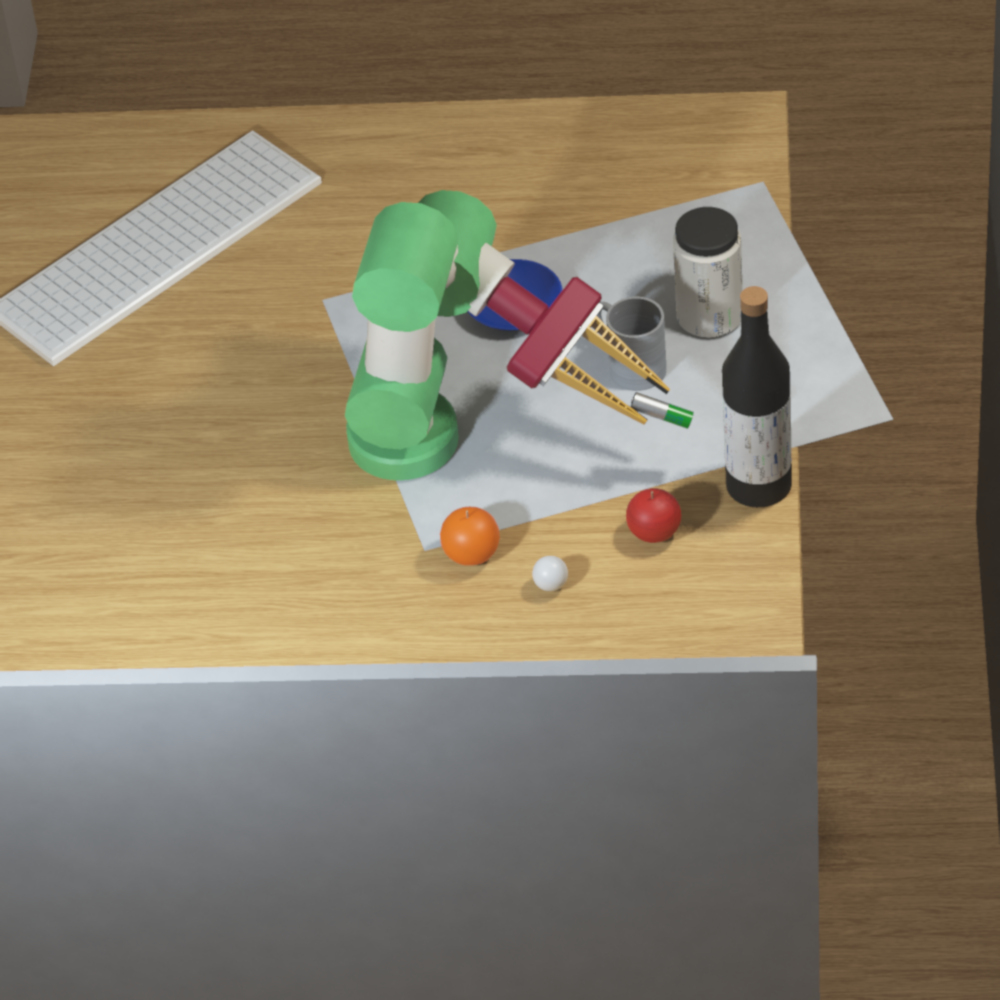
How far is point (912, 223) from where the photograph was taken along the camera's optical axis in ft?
18.644

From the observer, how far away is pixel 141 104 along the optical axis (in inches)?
236.12

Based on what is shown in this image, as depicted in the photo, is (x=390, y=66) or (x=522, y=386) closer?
(x=522, y=386)

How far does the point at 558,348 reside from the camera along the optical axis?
4140 millimetres

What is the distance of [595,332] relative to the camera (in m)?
4.158

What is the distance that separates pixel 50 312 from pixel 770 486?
3.038 feet

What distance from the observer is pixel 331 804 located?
3962 millimetres

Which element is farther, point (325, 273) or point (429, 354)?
point (325, 273)

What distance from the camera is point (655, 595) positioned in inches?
161.55

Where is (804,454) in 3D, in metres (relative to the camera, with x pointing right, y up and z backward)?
(0.445, 0.067, -5.371)

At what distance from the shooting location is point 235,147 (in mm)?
4632

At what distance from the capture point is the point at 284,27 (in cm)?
610.3

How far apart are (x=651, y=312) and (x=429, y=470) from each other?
325mm

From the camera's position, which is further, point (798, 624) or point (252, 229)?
point (252, 229)

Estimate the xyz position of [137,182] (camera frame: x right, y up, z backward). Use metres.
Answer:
(-0.457, 0.400, -4.626)

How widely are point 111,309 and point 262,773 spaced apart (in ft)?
2.541

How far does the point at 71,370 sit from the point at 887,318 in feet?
5.210
